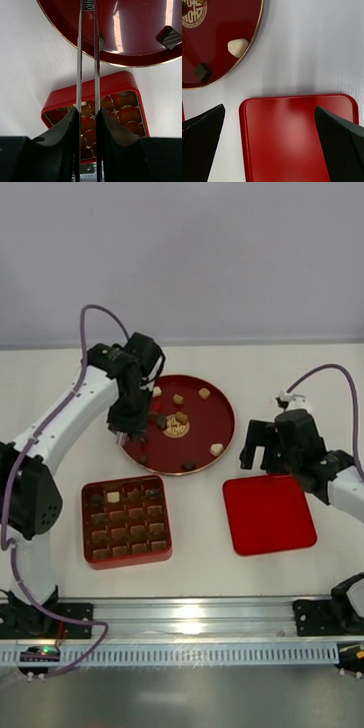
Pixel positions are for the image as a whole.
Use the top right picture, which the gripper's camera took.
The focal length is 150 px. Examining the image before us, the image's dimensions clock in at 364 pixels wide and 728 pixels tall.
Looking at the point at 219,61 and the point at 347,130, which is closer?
the point at 347,130

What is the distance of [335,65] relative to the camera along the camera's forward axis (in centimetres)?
22.1

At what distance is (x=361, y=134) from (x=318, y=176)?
0.653 ft

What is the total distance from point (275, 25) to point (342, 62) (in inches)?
4.67

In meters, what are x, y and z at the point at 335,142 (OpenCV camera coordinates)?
(0.044, 0.036, 0.102)

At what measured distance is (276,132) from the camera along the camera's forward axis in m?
0.251

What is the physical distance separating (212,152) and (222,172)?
0.205 metres

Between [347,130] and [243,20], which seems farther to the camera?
[243,20]

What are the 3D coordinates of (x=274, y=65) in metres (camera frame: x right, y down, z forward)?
(0.003, -0.043, 0.244)

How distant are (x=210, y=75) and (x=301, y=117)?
177 mm

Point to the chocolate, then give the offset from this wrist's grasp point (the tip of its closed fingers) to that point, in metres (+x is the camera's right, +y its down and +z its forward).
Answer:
(238, 47), offset (-0.051, -0.088, 0.088)

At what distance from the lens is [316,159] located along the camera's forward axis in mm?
238

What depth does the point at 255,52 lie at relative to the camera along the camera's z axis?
0.821 ft

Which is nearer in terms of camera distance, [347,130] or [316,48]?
[347,130]

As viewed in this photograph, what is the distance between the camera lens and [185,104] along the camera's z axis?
0.975ft

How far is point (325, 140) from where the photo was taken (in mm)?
122

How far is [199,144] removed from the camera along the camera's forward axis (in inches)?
3.88

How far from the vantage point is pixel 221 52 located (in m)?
0.262
